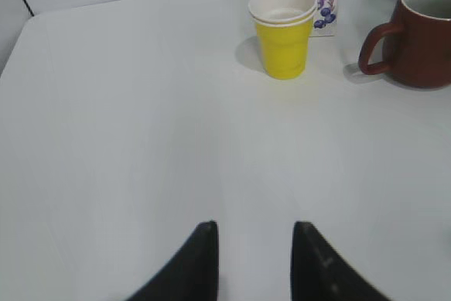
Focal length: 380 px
the yellow cup at 284,31 L-R distance from jaws (millimetres; positive means right): +35
up-down alignment to the yellow cup at 284,31, tool frame (millimetres; count up as positive): +47
remaining stroke from the fingertips to the yellow cup at 284,31 (millimetres): 299
